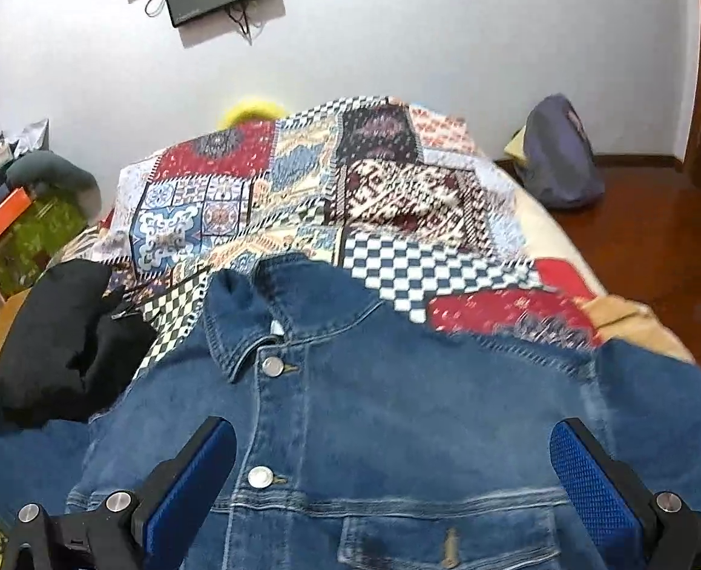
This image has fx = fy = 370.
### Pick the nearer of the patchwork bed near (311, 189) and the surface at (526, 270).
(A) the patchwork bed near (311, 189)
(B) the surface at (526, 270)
(B) the surface at (526, 270)

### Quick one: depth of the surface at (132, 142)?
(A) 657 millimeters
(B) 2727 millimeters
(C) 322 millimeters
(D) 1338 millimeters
(D) 1338 millimeters

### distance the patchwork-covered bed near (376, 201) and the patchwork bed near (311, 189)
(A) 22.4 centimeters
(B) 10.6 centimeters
(B) 10.6 centimeters

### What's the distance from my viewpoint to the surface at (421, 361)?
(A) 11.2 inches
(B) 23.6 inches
(A) 11.2 inches

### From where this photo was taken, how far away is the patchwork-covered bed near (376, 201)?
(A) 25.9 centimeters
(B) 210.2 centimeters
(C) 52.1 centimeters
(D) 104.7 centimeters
(C) 52.1 centimeters

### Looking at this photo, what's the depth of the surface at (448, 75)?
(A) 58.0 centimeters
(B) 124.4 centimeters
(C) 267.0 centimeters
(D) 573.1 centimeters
(B) 124.4 centimeters

